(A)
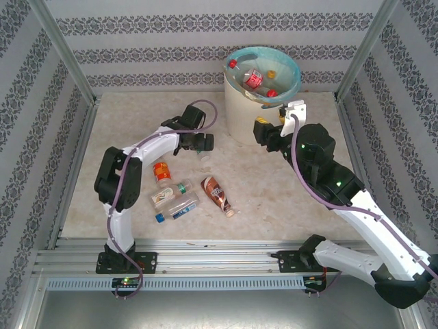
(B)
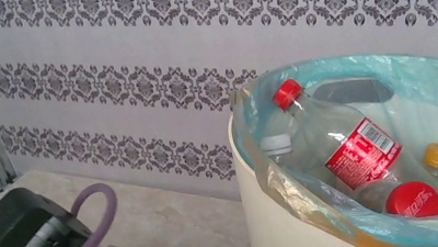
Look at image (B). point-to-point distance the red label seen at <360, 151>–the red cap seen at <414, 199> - 14.0 cm
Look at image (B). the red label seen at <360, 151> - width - 5.0 cm
